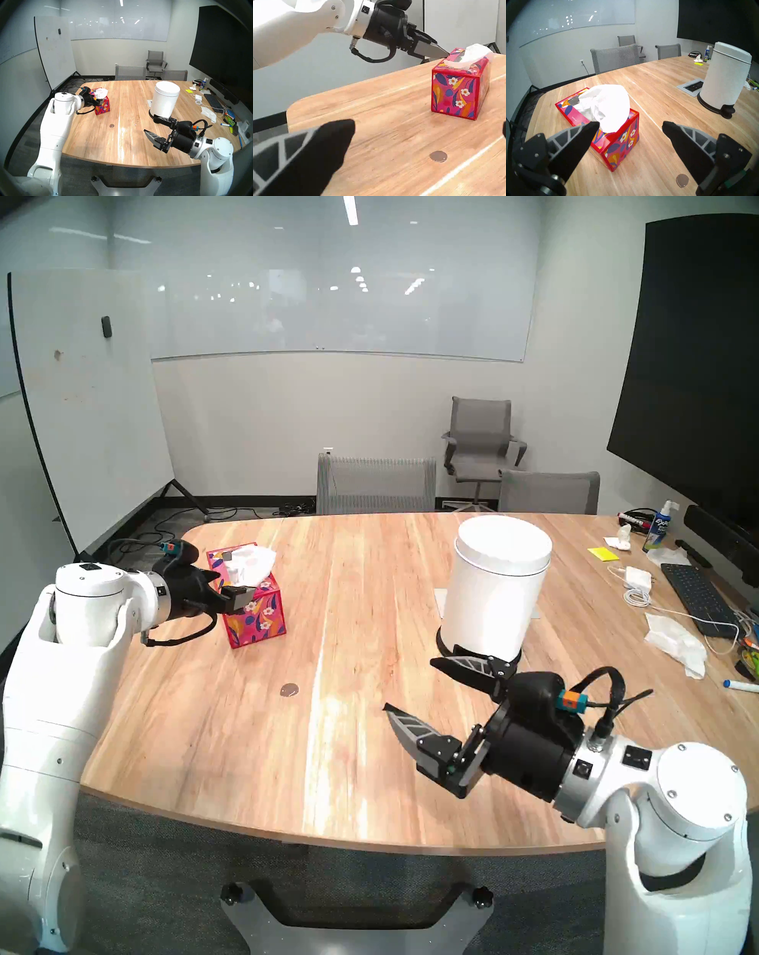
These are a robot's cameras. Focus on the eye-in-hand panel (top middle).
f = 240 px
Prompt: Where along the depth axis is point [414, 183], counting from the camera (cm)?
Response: 41.3

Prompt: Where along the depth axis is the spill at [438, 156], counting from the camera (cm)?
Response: 46.3

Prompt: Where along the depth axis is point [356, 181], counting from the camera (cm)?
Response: 43.3

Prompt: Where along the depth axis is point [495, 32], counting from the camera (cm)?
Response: 273.0

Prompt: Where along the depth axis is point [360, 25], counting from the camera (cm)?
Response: 41.9

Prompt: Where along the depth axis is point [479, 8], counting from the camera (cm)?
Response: 239.4

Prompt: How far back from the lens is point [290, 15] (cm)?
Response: 35.9

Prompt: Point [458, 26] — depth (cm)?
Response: 230.7

